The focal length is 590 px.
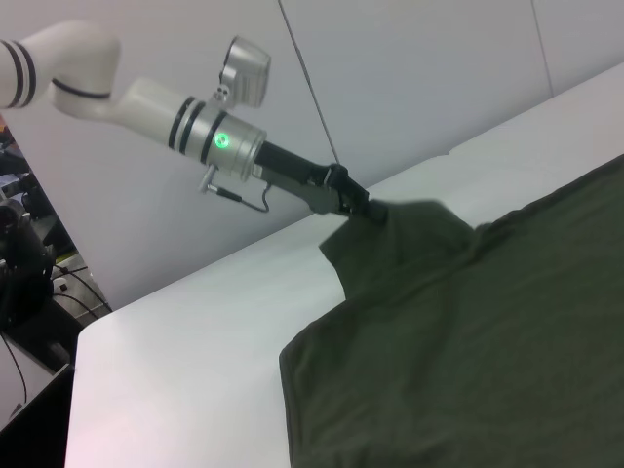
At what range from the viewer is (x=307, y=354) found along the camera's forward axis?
52.7 cm

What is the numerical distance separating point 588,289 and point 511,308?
60 millimetres

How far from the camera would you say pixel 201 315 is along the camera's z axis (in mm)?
718

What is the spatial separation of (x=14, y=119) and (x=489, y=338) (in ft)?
2.14

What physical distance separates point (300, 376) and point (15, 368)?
147.8cm

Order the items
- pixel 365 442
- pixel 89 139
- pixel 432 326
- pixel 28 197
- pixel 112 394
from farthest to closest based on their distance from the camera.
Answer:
1. pixel 28 197
2. pixel 89 139
3. pixel 112 394
4. pixel 432 326
5. pixel 365 442

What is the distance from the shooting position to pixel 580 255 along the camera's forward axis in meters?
0.52

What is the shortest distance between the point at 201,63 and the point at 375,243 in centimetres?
36.5

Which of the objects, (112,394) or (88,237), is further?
(88,237)

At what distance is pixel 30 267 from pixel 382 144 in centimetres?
103.3

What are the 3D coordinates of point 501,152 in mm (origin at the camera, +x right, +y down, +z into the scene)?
(260, -118, 838)

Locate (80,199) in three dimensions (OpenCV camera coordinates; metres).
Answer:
(-0.329, -0.051, 0.827)

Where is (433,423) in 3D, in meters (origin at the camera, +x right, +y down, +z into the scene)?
(0.078, 0.126, 0.398)

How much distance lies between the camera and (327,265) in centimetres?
71.2

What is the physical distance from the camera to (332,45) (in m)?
0.86

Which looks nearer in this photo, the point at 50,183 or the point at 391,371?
the point at 391,371

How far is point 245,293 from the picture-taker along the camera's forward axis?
72.7cm

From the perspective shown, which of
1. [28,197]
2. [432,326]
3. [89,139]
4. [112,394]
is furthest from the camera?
[28,197]

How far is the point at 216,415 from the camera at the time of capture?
0.51m

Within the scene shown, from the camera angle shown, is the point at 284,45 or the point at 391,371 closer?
the point at 391,371

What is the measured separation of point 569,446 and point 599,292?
0.16 meters

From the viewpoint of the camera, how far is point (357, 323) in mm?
549

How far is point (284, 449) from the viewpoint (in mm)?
442
